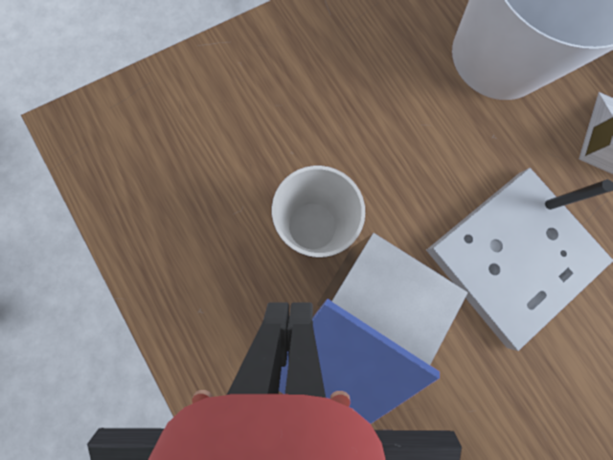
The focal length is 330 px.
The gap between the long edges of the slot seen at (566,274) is 0.9 cm.
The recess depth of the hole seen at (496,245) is 0.5 cm.
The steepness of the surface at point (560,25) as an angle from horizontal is 79 deg.
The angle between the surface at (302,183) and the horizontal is 81 deg.
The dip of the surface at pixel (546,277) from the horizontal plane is 0 deg.
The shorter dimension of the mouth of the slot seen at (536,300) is 0.9 cm.
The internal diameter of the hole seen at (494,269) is 1.3 cm.
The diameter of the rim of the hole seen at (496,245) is 1.5 cm.
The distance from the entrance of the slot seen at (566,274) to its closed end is 1.0 cm.
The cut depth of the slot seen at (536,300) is 0.7 cm.
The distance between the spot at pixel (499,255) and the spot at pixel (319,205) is 19.7 cm.
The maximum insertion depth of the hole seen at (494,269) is 1.3 cm.
